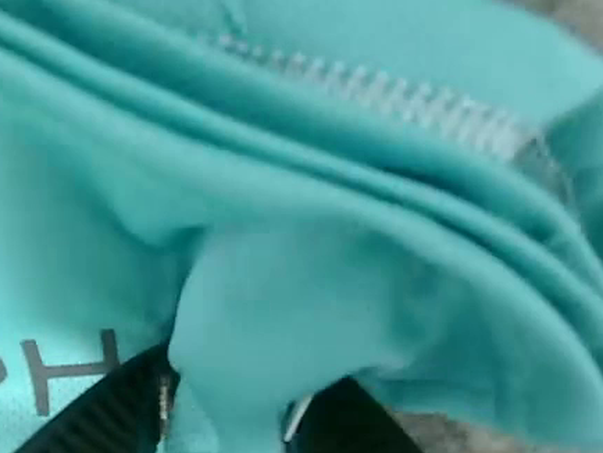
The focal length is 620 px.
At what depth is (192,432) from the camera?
0.115 meters

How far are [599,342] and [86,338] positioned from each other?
0.095m

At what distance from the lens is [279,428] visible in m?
0.108

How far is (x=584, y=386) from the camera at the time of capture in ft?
0.379

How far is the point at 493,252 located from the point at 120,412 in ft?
0.228

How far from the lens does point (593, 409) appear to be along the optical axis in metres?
0.118

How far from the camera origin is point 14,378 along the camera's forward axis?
0.119 meters

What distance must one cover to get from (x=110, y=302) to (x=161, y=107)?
4.0 cm

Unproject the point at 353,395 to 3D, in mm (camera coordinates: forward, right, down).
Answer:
(113, 9, 31)

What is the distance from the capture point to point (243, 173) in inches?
4.06

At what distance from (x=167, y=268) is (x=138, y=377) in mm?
21

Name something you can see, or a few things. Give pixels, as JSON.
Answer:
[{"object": "teal shirt", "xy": [289, 200]}]

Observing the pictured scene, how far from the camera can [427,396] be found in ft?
0.400

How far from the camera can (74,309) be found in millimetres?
116

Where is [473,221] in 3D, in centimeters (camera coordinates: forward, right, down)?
(10.8, 2.9, -0.1)
